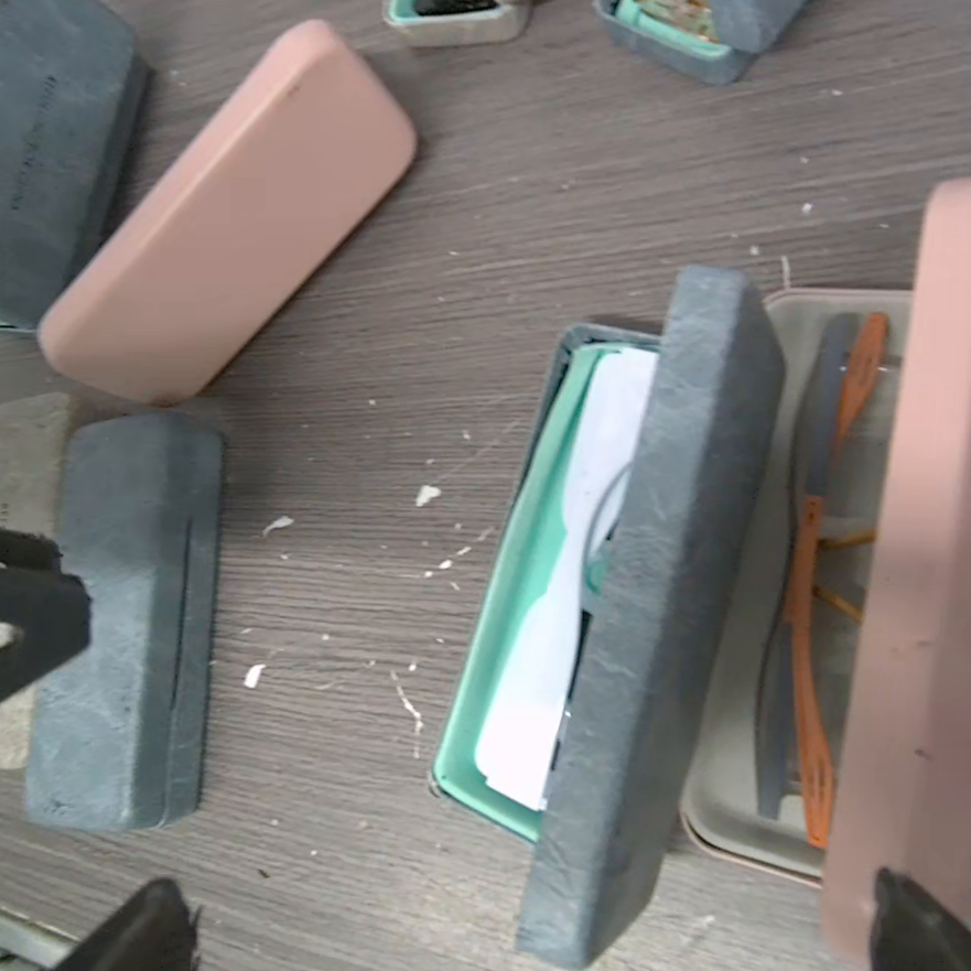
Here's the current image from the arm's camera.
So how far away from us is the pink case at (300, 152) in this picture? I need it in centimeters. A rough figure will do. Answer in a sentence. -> The distance between the lens and the pink case at (300, 152) is 27 centimeters.
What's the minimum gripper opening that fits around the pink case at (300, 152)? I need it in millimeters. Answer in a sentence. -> The estimated width of the pink case at (300, 152) is 64 millimeters.
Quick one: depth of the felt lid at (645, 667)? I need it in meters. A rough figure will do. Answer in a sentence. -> The felt lid at (645, 667) has a depth from the camera of 0.17 meters.
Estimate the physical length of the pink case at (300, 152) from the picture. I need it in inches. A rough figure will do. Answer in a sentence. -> Taking its longest dimension, the pink case at (300, 152) measures about 6 inches.
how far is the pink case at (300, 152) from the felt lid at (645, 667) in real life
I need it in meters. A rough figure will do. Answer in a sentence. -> Going straight from the felt lid at (645, 667) to the pink case at (300, 152) covers 0.22 meters.
